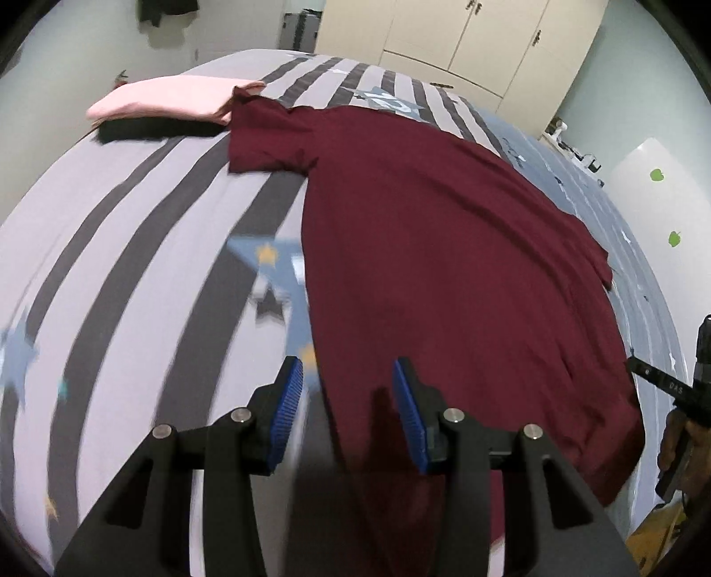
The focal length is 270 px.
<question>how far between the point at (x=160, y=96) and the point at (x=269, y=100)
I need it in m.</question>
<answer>about 0.178 metres</answer>
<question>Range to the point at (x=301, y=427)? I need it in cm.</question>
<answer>about 14.9 centimetres</answer>
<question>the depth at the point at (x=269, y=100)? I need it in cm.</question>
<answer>about 31.7 centimetres</answer>
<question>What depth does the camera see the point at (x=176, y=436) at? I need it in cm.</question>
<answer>about 6.4 centimetres</answer>
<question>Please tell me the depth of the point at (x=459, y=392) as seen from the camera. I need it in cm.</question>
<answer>about 17.3 centimetres</answer>
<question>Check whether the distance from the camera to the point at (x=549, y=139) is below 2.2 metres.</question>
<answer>yes</answer>
